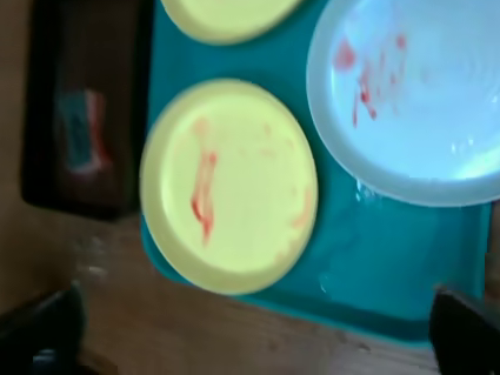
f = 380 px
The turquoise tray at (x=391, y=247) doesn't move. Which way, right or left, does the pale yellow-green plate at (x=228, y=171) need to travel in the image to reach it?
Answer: right
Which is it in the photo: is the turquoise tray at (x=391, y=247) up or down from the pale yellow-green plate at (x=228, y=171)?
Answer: down
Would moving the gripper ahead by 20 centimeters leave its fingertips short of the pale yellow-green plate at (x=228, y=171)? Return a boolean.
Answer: true
